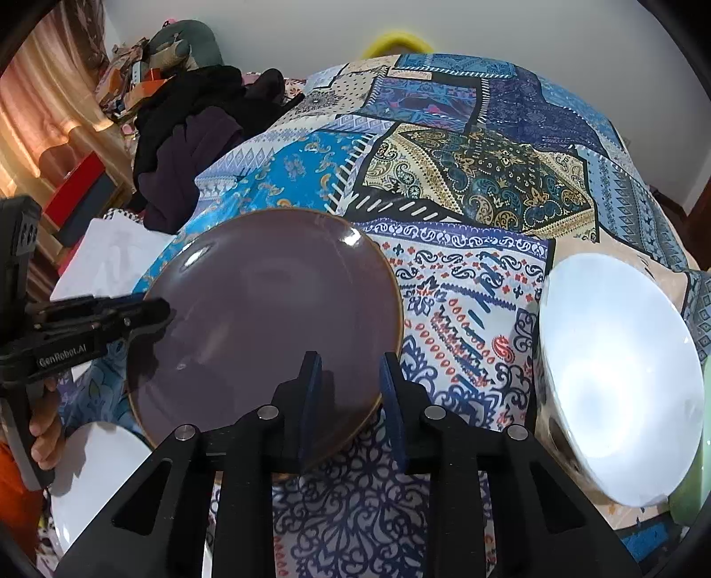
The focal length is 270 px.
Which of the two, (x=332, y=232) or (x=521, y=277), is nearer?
(x=521, y=277)

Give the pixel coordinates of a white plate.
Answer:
[93,467]

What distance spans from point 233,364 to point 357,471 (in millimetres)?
90

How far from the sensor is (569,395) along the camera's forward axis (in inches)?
4.23

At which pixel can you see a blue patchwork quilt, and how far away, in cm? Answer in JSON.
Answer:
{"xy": [467, 178], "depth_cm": 20.0}

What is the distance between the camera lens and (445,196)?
20.5 cm

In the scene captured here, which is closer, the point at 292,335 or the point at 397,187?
the point at 292,335

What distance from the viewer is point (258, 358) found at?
0.478ft

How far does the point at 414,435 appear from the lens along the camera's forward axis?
0.232ft

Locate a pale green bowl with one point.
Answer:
(693, 485)

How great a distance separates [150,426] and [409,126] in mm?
347

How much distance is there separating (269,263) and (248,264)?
1.7 centimetres

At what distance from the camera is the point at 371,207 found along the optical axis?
0.21m

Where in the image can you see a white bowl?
(622,378)

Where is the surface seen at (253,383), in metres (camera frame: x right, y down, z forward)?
(-0.052, 0.048, 0.138)

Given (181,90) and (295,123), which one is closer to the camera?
(295,123)

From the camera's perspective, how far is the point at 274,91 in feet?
1.59

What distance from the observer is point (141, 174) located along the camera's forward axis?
39.5 cm

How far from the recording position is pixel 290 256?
17.1cm

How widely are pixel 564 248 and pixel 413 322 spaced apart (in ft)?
0.38

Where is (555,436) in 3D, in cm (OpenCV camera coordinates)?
(8.0, 5.4, 7.3)
